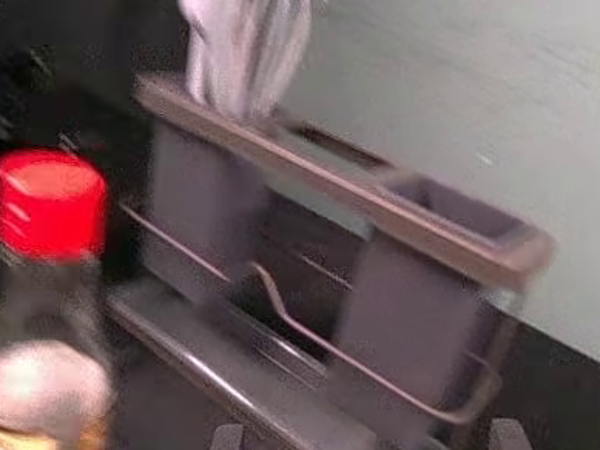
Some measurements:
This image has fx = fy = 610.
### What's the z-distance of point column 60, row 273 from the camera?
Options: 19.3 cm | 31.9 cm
19.3 cm

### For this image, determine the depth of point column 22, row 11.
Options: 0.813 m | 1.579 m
0.813 m

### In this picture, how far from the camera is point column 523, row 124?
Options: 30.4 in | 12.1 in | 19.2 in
30.4 in

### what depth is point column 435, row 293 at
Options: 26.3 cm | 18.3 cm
26.3 cm

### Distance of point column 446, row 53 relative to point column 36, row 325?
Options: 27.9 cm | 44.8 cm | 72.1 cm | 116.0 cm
72.1 cm

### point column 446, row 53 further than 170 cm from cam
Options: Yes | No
No

